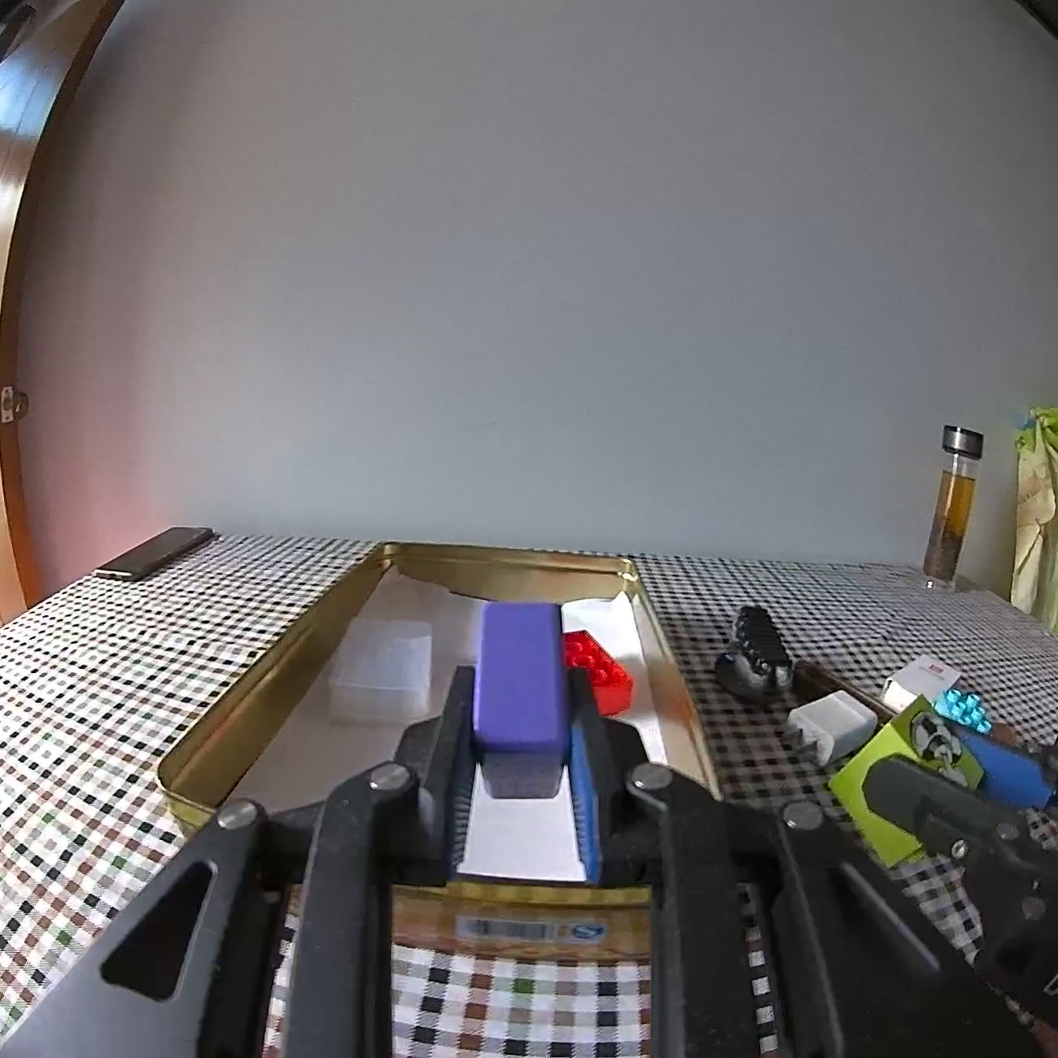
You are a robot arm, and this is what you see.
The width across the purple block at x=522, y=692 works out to 0.019 m.
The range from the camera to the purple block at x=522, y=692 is 0.098 m.
